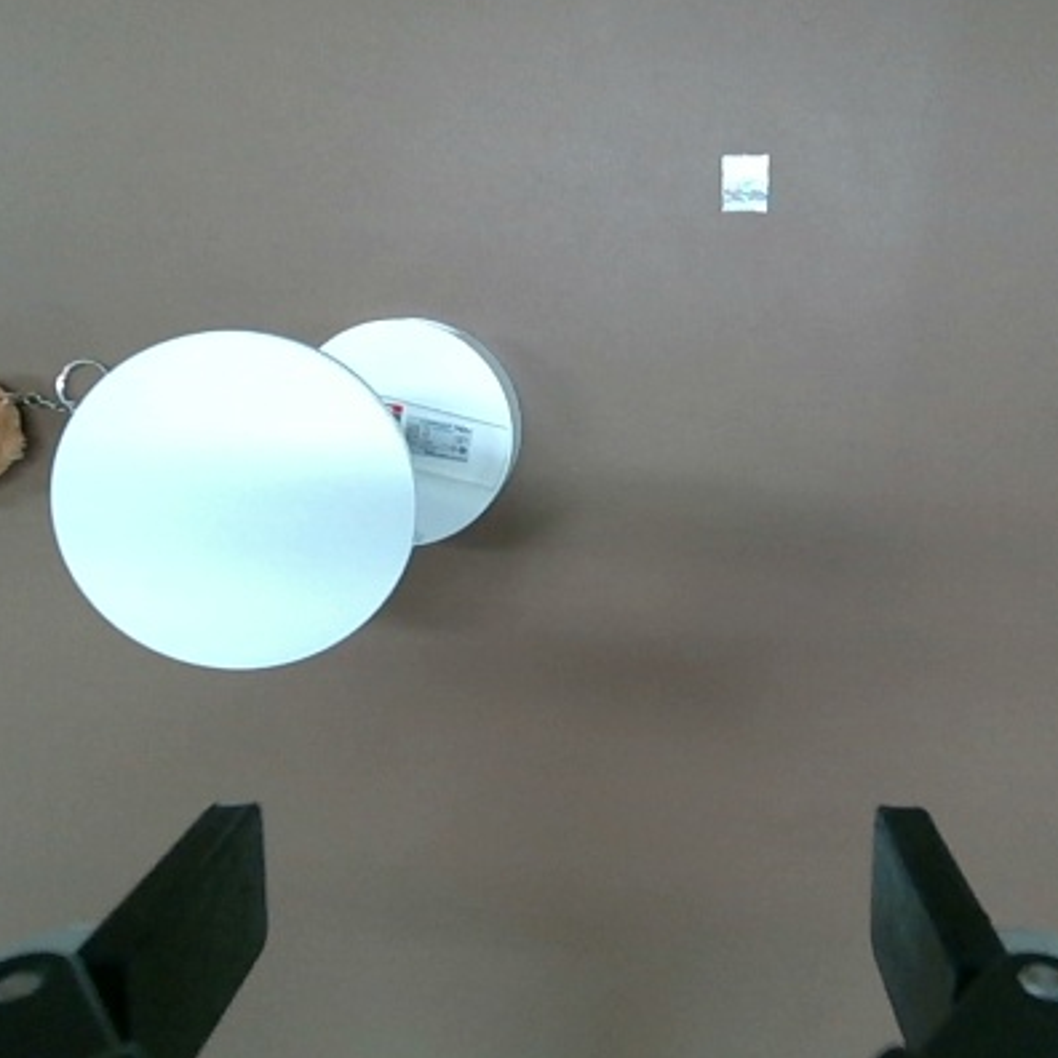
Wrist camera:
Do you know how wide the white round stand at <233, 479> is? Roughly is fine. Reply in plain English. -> Around 12 cm across.
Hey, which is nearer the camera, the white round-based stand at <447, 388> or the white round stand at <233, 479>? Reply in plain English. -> The white round stand, I think.
